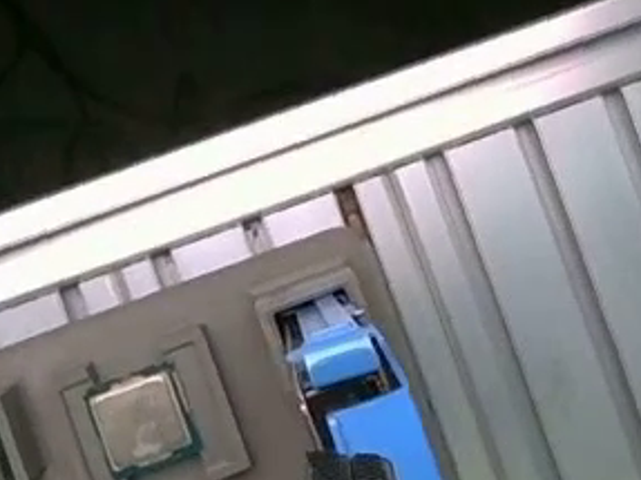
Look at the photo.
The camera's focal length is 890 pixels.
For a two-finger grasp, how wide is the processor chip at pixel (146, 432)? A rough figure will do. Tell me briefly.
Somewhere near 3 centimeters.
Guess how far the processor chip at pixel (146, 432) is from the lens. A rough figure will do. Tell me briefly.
Depth: 34 centimeters.
